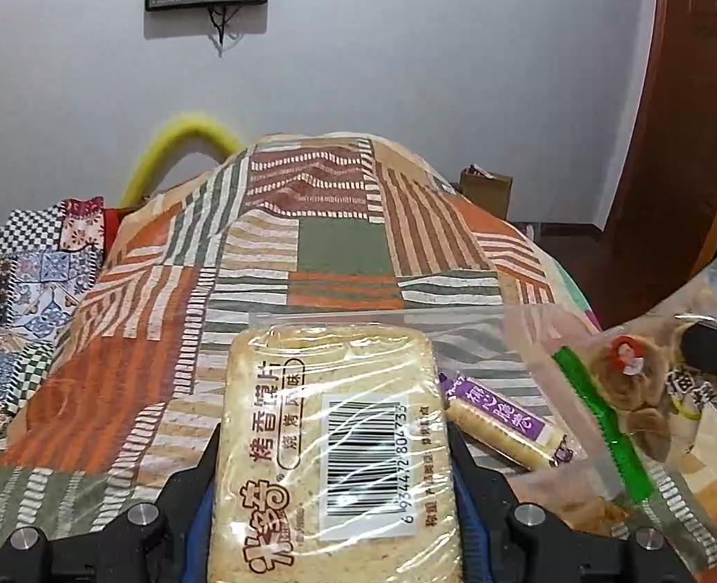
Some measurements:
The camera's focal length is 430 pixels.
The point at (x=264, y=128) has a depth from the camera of 144 cm.
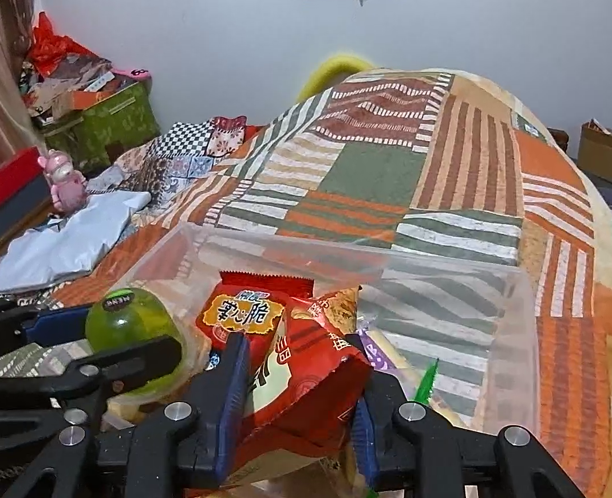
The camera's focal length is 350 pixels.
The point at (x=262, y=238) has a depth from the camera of 25 cm.
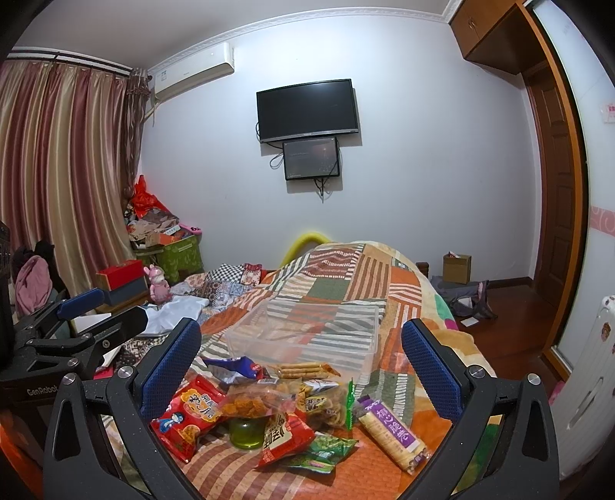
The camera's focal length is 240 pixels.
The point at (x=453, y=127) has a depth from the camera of 135 cm.
